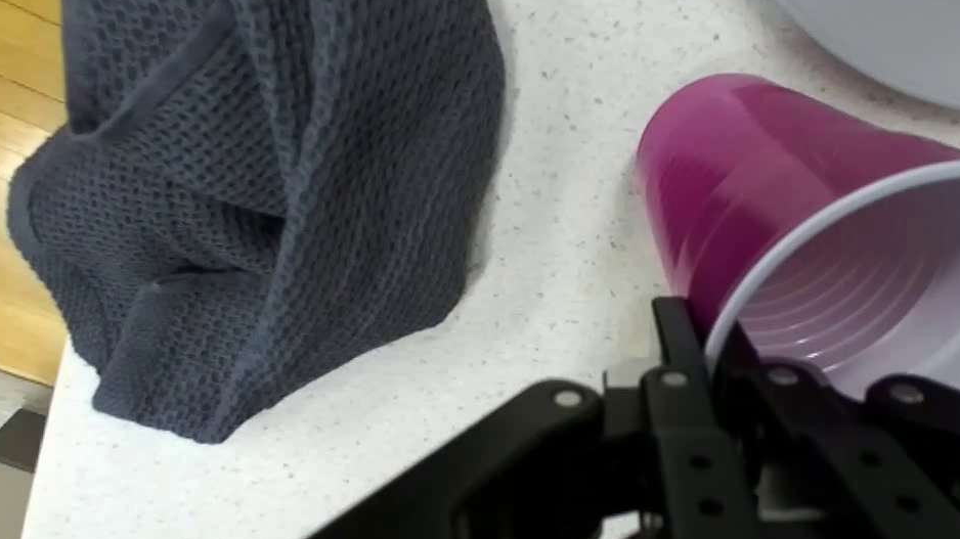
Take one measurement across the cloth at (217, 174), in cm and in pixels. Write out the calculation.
True size ≈ 16.4 cm
Edge pixels: (16, 174), (490, 174)
Size in the image = 490 - 16 = 474 px
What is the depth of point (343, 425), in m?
0.345
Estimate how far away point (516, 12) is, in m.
0.253
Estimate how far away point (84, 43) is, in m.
0.217
